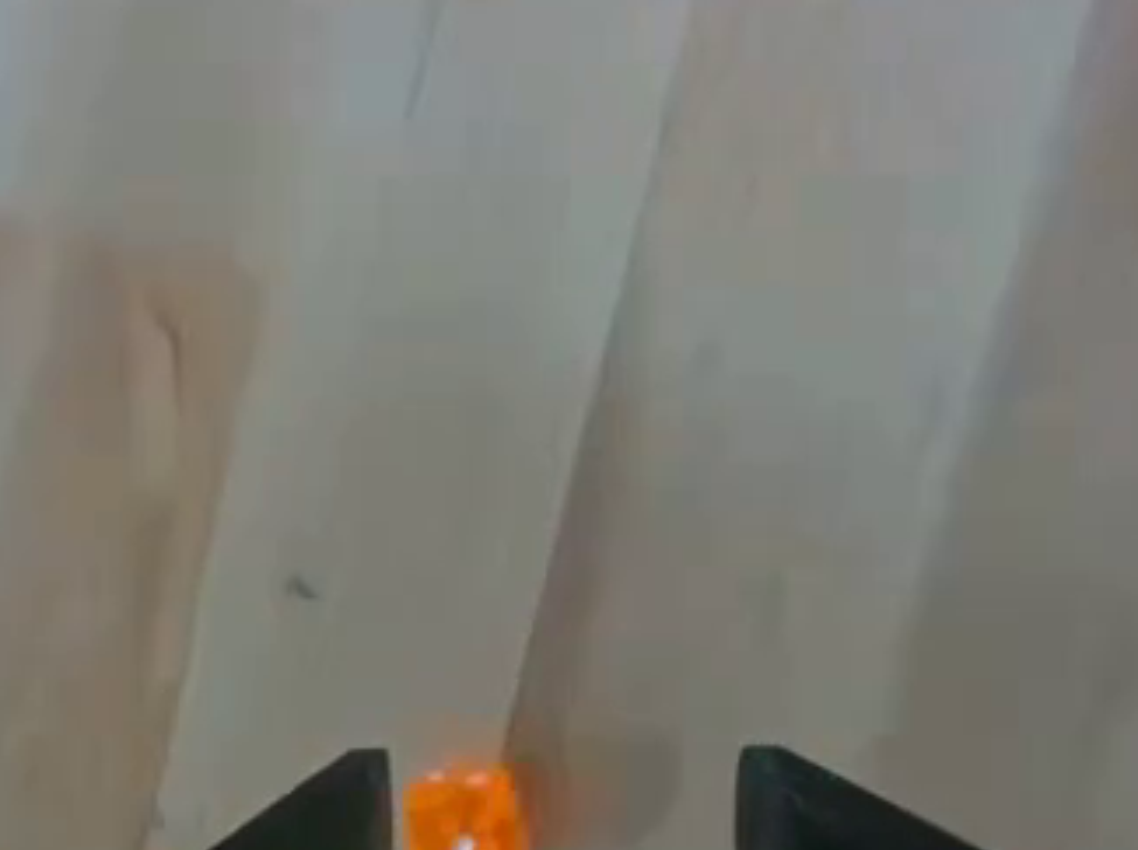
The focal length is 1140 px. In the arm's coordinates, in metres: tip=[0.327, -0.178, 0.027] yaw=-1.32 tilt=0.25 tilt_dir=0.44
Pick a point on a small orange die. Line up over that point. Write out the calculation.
Small orange die: pixel (463, 802)
Where the gripper would land: (562, 706)
Error right in the picture ≈ -0.012 m
Error up in the picture ≈ -0.011 m
Picture right, in the arm's axes = (cos(yaw), sin(yaw)) = (cos(-1.32), sin(-1.32)) = (0.248, -0.969)
Picture up, in the arm's axes = (-sin(yaw), cos(yaw)) = (0.969, 0.248)
Move = error right × picture right + error up × picture up = -0.012 × (0.248, -0.969) + (-0.011) × (0.969, 0.248) = (-0.014, 0.009) m
Target = tip + move = (0.327, -0.178) + (-0.014, 0.009) = (0.313, -0.169) m
Length of the move = √((-0.014)² + 0.009²) = 0.017 m
Already lined up (within 0.02 m)? 0.017 < 0.02, so yes
